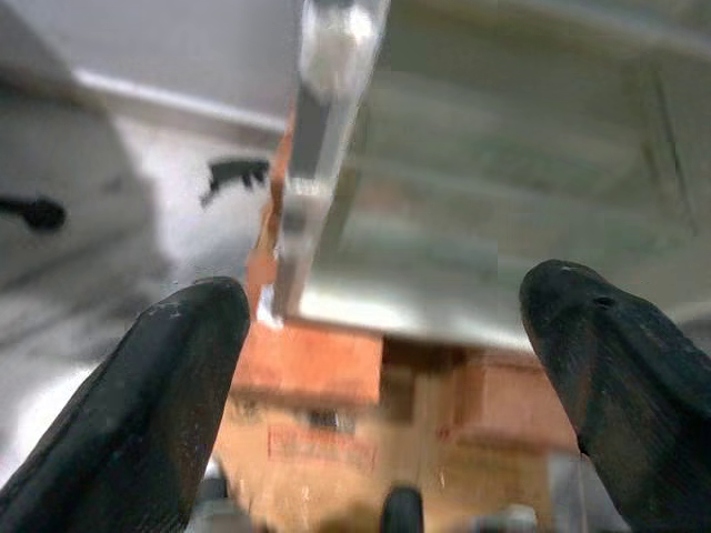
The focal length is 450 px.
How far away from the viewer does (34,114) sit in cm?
85.8

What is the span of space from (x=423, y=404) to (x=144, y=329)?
0.76 m

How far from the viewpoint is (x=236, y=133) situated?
86.6 cm

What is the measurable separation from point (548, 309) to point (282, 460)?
0.68 metres

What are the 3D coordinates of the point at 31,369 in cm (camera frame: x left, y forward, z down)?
(50.4, 69.2, 15.5)

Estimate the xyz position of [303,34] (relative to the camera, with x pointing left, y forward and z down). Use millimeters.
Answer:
(25, 198, -103)

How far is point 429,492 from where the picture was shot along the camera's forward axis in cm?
71.4

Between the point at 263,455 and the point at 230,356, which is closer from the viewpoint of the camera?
the point at 230,356

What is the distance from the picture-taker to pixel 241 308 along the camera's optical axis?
0.10m

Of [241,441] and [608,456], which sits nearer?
[608,456]

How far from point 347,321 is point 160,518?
19.92 inches

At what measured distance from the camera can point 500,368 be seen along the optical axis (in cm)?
63.9

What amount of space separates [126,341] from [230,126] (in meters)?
0.86

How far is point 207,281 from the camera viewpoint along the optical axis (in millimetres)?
93

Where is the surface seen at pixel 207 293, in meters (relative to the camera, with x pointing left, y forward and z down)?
(0.028, 0.084, 0.005)

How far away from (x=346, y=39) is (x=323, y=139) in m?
0.07

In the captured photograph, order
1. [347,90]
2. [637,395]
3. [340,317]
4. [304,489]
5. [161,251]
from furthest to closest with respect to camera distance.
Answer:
1. [161,251]
2. [304,489]
3. [340,317]
4. [347,90]
5. [637,395]

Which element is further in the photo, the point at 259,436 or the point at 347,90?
the point at 259,436

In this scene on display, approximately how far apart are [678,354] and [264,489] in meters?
0.70

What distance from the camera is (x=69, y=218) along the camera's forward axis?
0.81m

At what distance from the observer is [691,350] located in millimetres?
65

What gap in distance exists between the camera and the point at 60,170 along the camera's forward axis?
2.732 feet

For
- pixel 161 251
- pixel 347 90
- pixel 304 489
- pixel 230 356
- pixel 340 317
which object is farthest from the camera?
pixel 161 251
